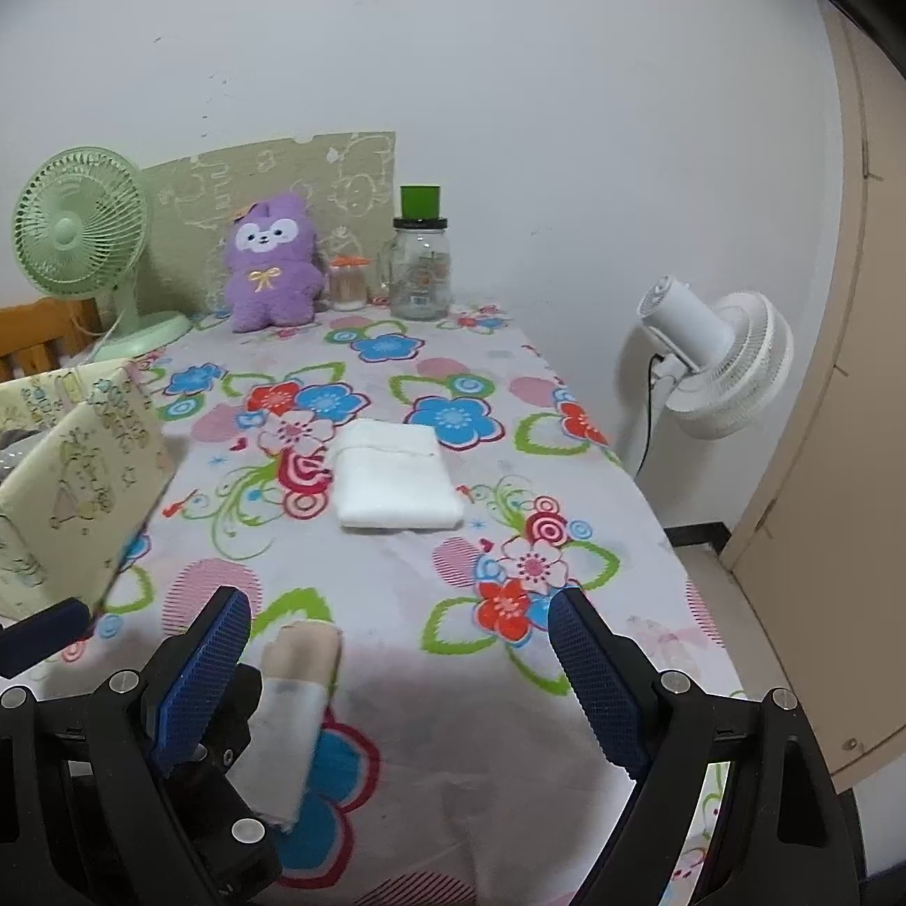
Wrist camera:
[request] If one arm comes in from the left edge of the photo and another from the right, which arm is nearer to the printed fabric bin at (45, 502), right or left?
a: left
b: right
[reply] a
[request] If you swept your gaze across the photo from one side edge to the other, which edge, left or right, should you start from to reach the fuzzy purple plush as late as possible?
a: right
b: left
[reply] a
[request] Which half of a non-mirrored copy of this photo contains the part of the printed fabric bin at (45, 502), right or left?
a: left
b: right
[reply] a
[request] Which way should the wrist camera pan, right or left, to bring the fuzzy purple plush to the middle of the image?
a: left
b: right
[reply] a
